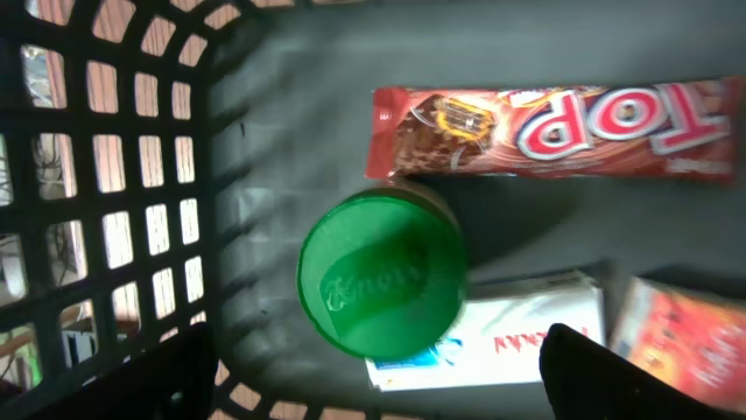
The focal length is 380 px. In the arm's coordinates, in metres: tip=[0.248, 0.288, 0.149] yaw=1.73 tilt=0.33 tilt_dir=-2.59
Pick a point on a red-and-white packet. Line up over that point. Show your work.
Red-and-white packet: pixel (651, 130)
Spot straight below the gripper: (388, 283)
Gap right in the image ≈ 0.116 m
Gap up in the image ≈ 0.059 m
Image right, in the arm's axes = (cos(yaw), sin(yaw)) = (cos(1.73), sin(1.73)) = (-0.159, 0.987)
Image up, in the arm's axes = (-sin(yaw), cos(yaw)) = (-0.987, -0.159)
Move = gap right × image right + gap up × image up = 0.116 × (-0.159, 0.987) + 0.059 × (-0.987, -0.159) = (-0.077, 0.105) m
Goal = tip + move = (0.248, 0.288) + (-0.077, 0.105) = (0.171, 0.393) m
Length of the move = √((-0.077)² + 0.105²) = 0.130 m
Lined up before the move (within 0.02 m)? 0.130 ≥ 0.02, so no
